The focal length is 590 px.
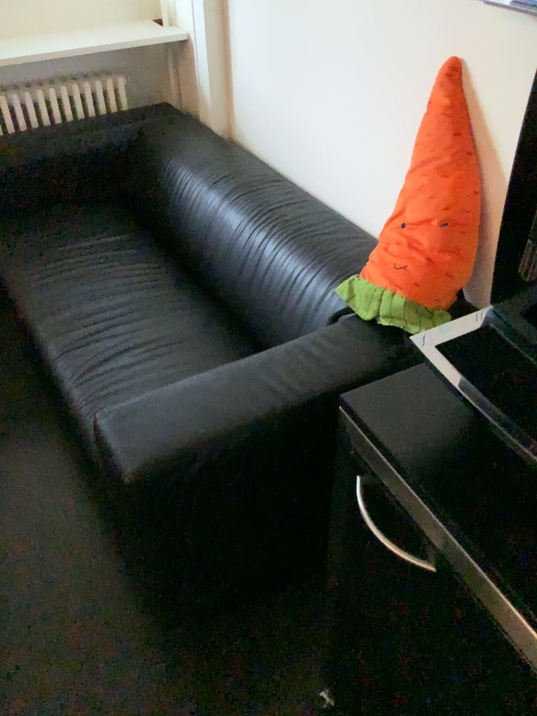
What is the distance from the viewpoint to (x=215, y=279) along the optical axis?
6.00 ft

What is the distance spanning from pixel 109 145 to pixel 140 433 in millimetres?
1561

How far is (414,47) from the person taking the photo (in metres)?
1.26

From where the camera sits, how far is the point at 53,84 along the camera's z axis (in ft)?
7.94

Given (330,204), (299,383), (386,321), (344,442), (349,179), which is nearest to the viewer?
(344,442)

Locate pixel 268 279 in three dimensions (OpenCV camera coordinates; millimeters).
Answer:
(3, -191, 1608)

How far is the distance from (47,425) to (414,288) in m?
1.31

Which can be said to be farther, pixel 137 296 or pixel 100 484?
pixel 137 296

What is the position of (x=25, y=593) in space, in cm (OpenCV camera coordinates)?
(-62, 62, 151)

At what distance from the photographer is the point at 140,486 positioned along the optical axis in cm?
101

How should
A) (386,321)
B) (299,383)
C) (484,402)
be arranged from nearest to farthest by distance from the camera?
1. (484,402)
2. (299,383)
3. (386,321)

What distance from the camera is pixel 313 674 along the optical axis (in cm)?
135

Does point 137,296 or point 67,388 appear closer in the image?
point 67,388

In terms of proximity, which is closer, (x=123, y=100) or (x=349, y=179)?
(x=349, y=179)

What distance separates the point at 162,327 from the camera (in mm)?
1688

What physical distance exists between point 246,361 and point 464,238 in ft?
1.66

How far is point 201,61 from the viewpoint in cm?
229

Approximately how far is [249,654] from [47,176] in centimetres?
175

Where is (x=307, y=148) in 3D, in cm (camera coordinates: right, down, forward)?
(12, -61, 178)

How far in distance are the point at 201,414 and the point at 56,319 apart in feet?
2.70

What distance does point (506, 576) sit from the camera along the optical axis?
0.56 metres

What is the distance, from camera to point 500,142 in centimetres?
112

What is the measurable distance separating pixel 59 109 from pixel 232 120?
2.43 feet
